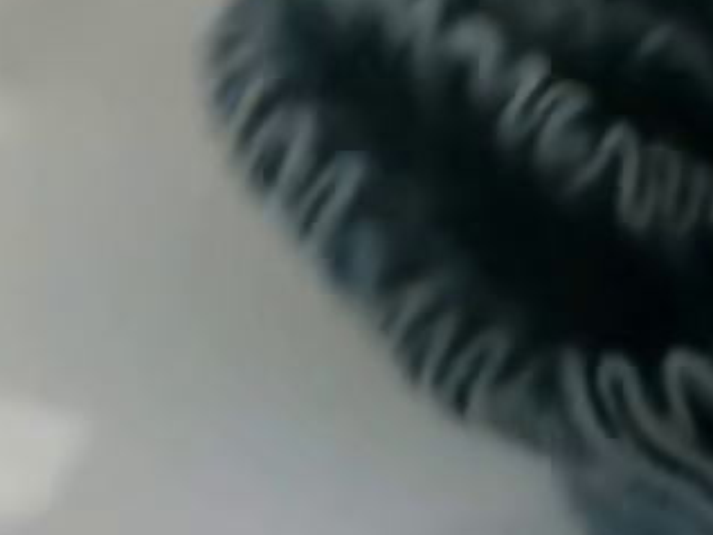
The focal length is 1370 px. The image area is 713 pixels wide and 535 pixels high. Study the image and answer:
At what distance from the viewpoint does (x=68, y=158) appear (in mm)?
220

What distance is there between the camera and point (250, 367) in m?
0.225

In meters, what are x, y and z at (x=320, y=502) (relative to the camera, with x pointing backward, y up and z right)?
(-0.226, -0.039, -0.006)

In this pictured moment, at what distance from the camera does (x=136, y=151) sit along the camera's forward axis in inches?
8.78

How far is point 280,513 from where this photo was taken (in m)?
0.223

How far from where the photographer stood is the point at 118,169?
222 mm

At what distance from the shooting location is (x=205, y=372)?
22.1 cm

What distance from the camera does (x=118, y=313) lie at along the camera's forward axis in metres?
0.217

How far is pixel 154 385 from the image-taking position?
0.716 ft

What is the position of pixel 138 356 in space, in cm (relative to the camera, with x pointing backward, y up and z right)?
(-21.8, -1.4, -3.4)
